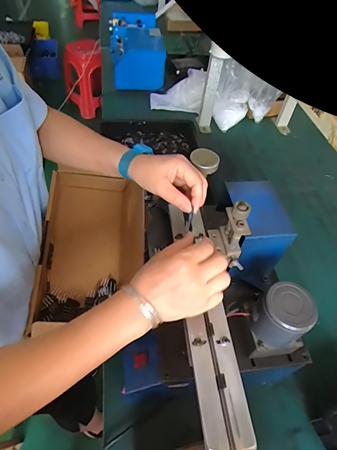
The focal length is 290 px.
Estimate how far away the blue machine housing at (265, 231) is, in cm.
57.0
